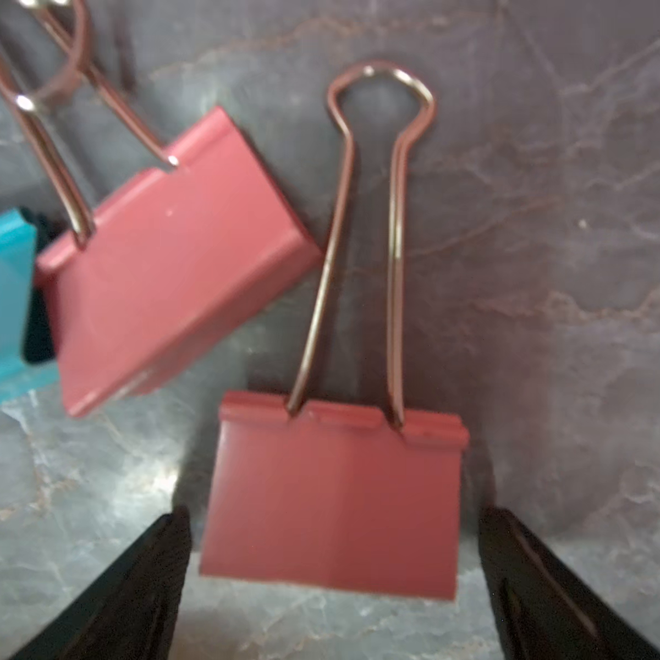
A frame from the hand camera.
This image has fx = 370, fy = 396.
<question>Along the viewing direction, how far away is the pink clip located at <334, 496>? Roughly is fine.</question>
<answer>7cm.</answer>
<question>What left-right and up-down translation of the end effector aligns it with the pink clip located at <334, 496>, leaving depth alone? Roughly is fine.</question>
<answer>0cm right, 3cm up.</answer>
